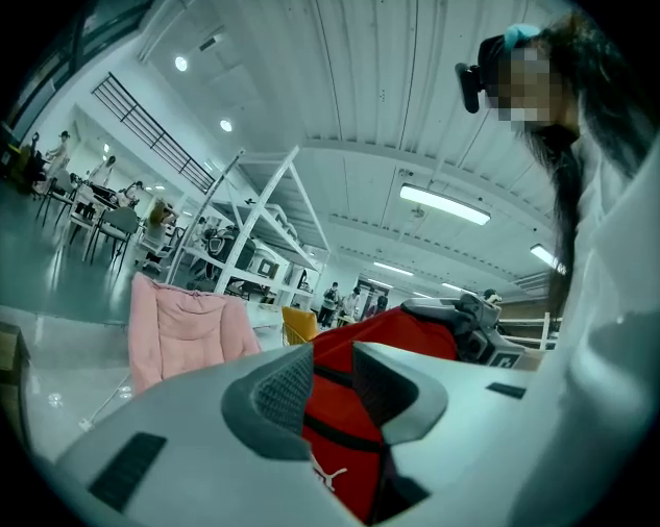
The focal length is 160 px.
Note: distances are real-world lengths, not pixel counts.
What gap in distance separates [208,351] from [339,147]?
2.245 meters

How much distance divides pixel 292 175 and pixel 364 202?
188.8cm

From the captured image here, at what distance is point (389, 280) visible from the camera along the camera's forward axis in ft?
15.736

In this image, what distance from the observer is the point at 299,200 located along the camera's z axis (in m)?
1.457

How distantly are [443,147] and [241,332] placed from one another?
2.370 meters

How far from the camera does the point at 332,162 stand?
206.9 cm

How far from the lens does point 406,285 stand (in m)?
4.818

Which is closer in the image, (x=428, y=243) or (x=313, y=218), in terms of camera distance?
(x=313, y=218)

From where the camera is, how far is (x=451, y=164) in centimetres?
135.2

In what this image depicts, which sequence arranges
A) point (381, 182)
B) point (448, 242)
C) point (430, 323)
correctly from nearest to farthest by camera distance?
1. point (430, 323)
2. point (381, 182)
3. point (448, 242)

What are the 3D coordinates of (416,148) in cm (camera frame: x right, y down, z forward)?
(96.0, -128.9, 139.1)

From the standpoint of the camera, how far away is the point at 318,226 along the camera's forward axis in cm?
188.7

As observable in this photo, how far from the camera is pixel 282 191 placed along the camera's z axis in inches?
54.77

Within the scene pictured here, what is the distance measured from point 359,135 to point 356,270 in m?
3.743

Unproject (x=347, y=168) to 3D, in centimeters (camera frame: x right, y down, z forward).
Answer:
(25.5, -138.7, 207.2)

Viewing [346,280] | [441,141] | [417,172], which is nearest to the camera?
[441,141]

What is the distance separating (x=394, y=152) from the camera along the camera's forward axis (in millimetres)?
1506

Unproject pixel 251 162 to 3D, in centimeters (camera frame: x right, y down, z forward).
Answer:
(-63.4, -81.8, 107.5)

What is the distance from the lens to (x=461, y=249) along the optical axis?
2.753 meters

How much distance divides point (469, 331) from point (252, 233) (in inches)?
73.77

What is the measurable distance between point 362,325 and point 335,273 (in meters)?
4.684

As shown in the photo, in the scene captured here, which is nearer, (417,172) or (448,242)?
(417,172)

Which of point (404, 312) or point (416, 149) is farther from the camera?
point (416, 149)
